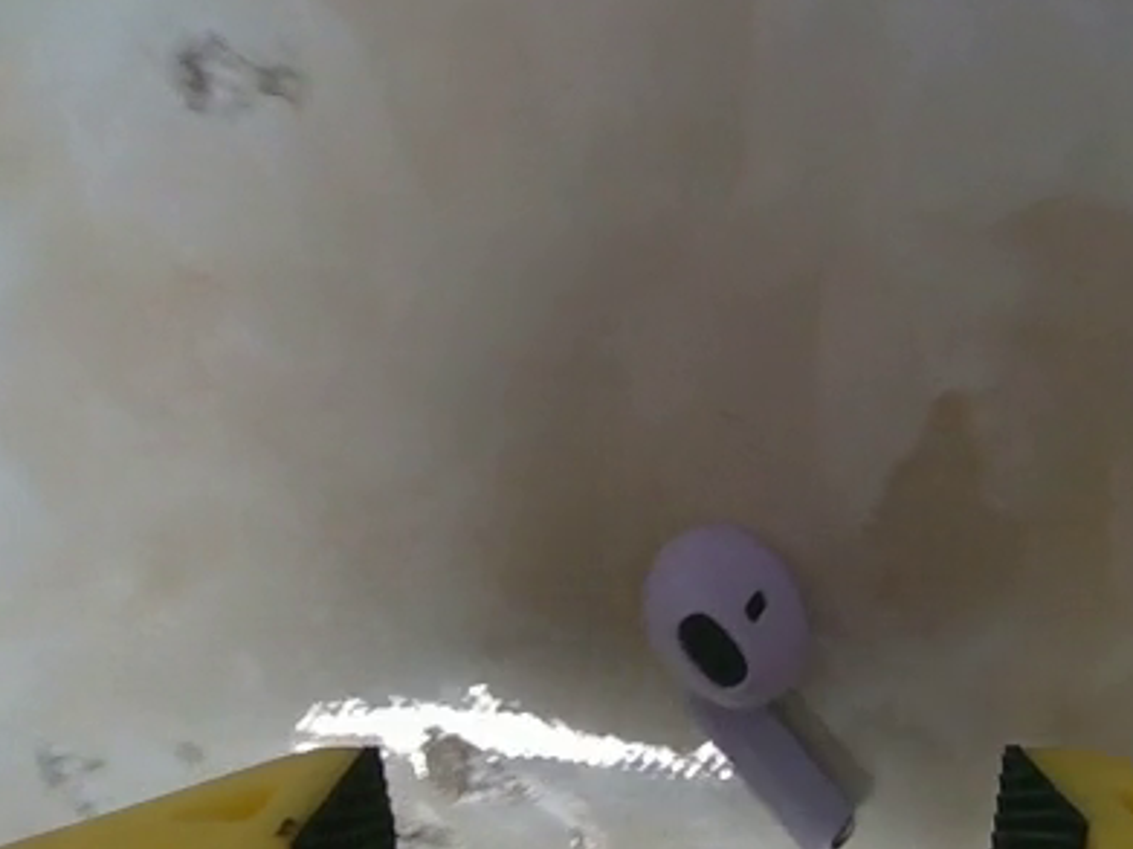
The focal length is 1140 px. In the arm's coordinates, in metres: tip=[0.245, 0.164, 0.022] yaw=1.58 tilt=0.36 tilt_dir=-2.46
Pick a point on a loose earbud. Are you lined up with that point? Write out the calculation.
Loose earbud: at (731, 638)
Spot straight below the gripper: (723, 742)
Error right in the image ≈ 0.003 m
Error up in the image ≈ 0.015 m
Image right, in the arm's axes = (cos(yaw), sin(yaw)) = (cos(1.58), sin(1.58)) = (-0.009, 1.000)
Image up, in the arm's axes = (-sin(yaw), cos(yaw)) = (-1.000, -0.009)
Move = error right × image right + error up × image up = 0.003 × (-0.009, 1.000) + 0.015 × (-1.000, -0.009) = (-0.015, 0.003) m
Goal = tip + move = (0.245, 0.164) + (-0.015, 0.003) = (0.230, 0.167) m
Distance to move = √((-0.015)² + 0.003²) = 0.015 m
Lined up (within 0.02 m)? 0.015 < 0.02, so yes
